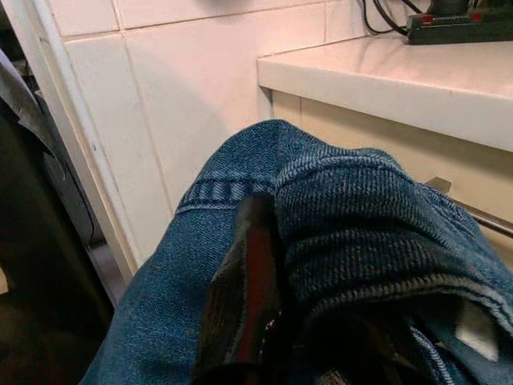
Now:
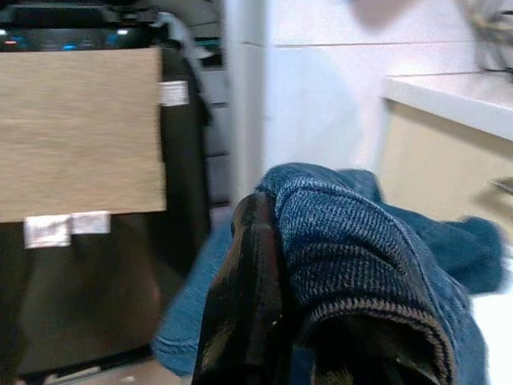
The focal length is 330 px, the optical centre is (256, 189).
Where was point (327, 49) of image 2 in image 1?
[156, 32]
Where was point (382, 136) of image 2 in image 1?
hidden
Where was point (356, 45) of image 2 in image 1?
[199, 21]
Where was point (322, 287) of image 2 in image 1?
on the gripper
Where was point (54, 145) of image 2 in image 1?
out of view
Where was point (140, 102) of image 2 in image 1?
out of view
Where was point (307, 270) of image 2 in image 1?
on the gripper
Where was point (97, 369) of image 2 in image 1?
out of view
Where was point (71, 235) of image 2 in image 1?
out of view
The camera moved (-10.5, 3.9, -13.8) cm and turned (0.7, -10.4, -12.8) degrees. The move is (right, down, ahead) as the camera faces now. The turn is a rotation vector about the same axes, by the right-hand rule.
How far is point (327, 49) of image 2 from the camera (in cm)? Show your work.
In image 1: (156, 32)
Lens distortion: small
Without the rotation = (156, 32) rotated by (-0.7, 10.4, 12.8) degrees = (254, 30)
Shift in x = 254 - 327 = -73 px
Pixels from centre = 254 - 256 = -2 px
Depth = (focal length * move right - pixels from centre * move ahead) / shift = (330 * (-10.5) - (-2) * (-13.8)) / (-73) = (-3465 - 27.6) / (-73) = -3492.6 / (-73) = 47.8 cm
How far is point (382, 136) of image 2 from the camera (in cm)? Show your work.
In image 1: hidden, so can't triangulate
Depth: about 57.2 cm
